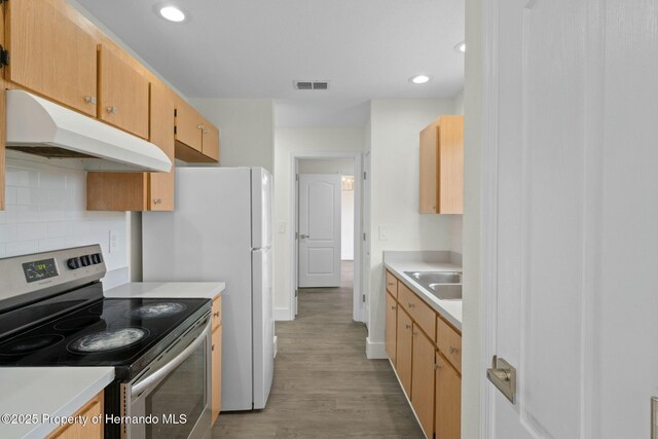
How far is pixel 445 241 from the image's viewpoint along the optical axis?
3.22m

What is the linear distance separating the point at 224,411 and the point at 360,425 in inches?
36.1

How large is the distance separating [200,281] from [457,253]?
2119 mm

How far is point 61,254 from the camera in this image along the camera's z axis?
5.28 feet

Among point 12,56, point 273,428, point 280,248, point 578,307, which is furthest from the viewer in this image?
point 280,248

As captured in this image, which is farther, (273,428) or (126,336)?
(273,428)

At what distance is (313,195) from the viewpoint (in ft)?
19.7

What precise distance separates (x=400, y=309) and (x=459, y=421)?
1.12m

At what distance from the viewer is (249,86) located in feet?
9.62

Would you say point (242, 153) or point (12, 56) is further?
point (242, 153)

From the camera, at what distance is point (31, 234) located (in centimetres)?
152

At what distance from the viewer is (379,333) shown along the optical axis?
3281 millimetres

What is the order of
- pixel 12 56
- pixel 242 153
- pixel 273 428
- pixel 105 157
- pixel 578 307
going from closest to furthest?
pixel 578 307
pixel 12 56
pixel 105 157
pixel 273 428
pixel 242 153

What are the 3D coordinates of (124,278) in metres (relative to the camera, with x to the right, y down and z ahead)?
(-1.30, 0.37, 2.21)

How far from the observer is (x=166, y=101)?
2088 mm

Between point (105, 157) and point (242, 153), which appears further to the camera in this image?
point (242, 153)

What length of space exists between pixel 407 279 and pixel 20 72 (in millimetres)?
2147

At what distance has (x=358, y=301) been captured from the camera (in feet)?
14.1

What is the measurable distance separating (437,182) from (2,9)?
248 centimetres

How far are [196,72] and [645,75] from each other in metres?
2.75

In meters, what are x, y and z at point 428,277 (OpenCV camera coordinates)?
(0.77, 0.45, 2.68)

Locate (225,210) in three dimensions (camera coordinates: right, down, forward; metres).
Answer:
(-0.69, -0.06, 2.31)

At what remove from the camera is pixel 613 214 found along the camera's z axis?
0.51 m
